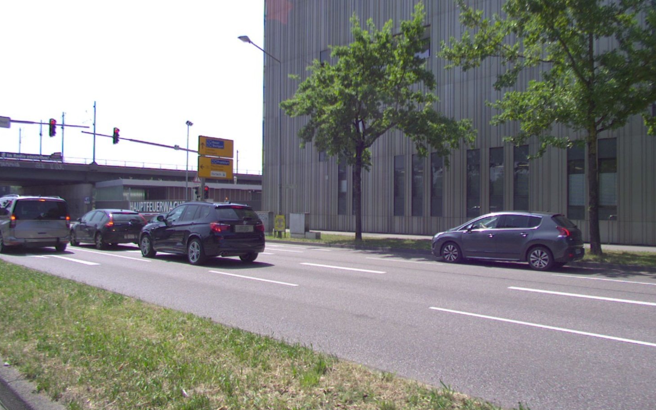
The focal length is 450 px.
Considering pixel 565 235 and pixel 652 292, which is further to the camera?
pixel 565 235

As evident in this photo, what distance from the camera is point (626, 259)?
43.3 ft

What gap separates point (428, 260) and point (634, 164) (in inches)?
461

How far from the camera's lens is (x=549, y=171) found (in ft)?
70.6

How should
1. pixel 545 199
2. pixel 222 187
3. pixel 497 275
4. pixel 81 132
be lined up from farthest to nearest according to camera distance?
pixel 222 187 → pixel 81 132 → pixel 545 199 → pixel 497 275

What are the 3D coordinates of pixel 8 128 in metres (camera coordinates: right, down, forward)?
(-14.94, -3.47, 21.66)

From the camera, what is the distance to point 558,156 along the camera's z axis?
21.3m

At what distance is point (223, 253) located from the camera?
1150 cm

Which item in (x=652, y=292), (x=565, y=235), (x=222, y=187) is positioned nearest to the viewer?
(x=652, y=292)

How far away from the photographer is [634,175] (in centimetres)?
1913

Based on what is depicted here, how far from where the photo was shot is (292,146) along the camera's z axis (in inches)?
1349

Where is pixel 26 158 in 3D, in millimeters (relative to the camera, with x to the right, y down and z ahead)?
(-36611, -5509, 56332)

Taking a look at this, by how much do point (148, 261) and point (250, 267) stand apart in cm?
332

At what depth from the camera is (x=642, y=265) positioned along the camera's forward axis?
1229 centimetres

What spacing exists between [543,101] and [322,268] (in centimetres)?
979

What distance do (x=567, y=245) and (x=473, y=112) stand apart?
47.1ft

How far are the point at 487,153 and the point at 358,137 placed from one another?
24.9ft

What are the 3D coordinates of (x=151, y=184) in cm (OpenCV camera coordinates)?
(-2176, -249, 5667)

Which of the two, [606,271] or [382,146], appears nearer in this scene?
[606,271]

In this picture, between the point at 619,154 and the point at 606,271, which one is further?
the point at 619,154

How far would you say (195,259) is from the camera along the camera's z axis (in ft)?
38.9

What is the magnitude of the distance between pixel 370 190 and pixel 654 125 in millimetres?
16172

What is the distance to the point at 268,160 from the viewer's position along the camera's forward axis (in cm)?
3621
